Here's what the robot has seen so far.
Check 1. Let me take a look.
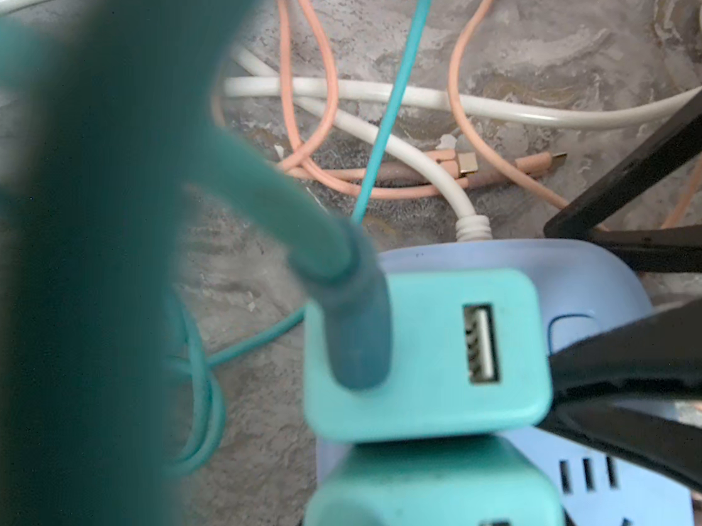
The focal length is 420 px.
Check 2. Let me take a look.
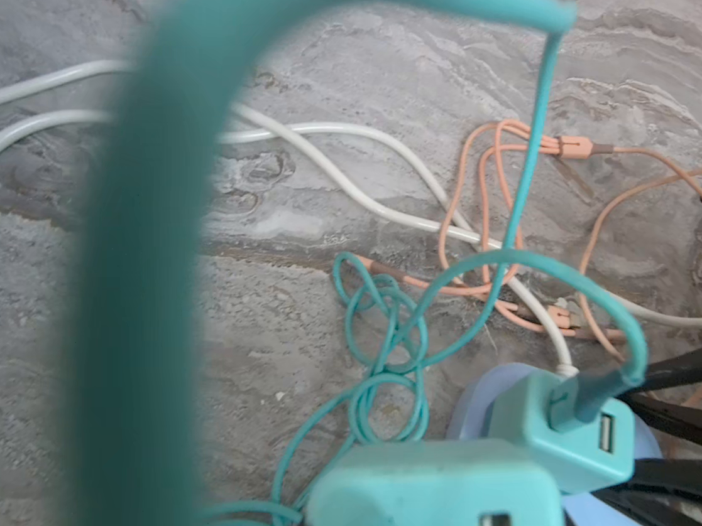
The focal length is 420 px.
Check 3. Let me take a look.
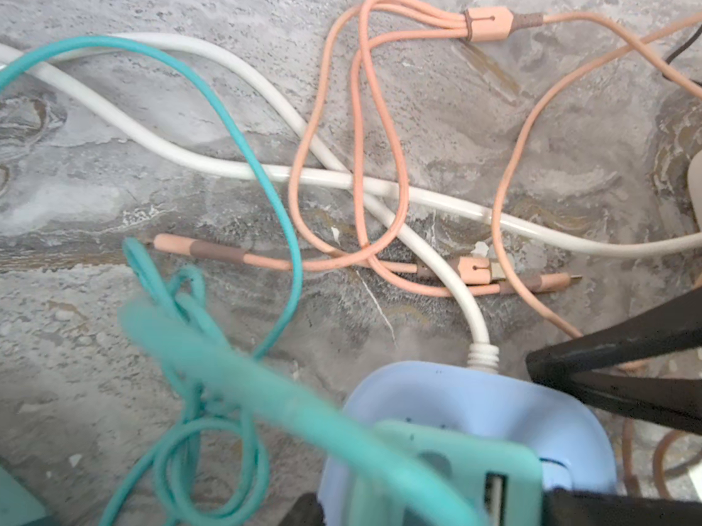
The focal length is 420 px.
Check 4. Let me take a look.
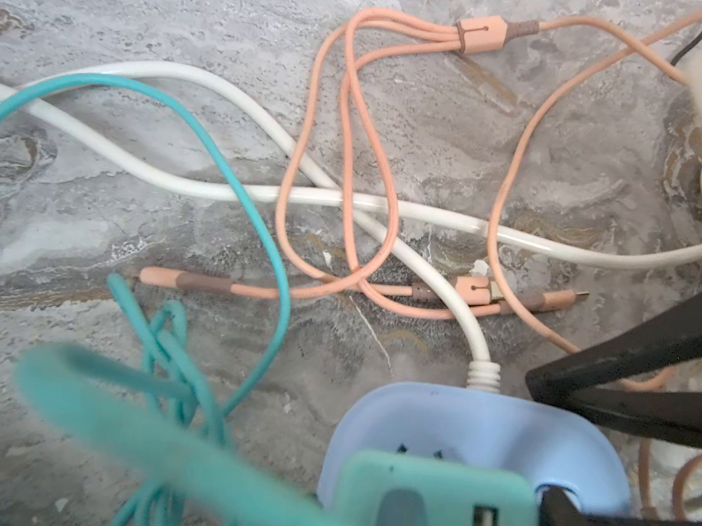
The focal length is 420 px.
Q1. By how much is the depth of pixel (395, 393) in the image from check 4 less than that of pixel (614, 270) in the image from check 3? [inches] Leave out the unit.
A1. 1.9

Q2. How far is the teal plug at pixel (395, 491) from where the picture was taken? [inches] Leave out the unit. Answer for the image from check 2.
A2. 2.5

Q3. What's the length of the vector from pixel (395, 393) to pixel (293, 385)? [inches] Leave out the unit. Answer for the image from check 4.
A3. 1.8

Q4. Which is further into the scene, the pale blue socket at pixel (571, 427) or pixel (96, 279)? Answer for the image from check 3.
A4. pixel (96, 279)

